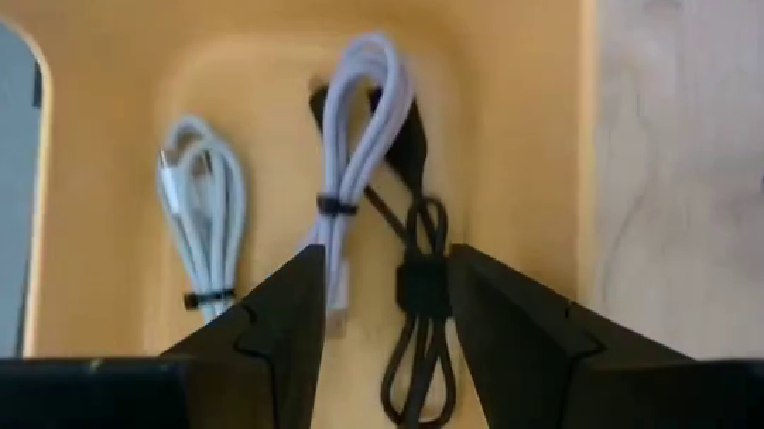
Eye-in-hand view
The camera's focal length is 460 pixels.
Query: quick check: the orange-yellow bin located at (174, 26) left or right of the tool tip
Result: left
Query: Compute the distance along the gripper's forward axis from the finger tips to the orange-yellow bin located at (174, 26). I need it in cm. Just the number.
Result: 7.5
